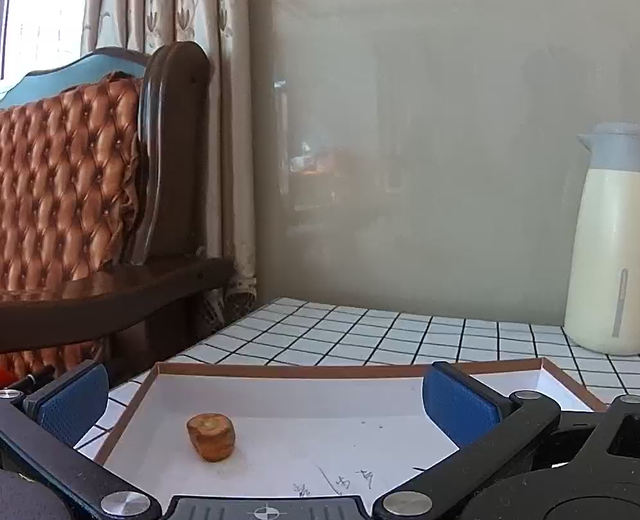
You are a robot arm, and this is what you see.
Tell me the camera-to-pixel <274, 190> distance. Looks like 29.7 inches.
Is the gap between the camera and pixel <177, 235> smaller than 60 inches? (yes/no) yes
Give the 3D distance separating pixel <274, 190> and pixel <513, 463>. Close to 27.7 inches.
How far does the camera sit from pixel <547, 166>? Maybe 23.9 inches.
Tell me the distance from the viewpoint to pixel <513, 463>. About 2.9 inches.
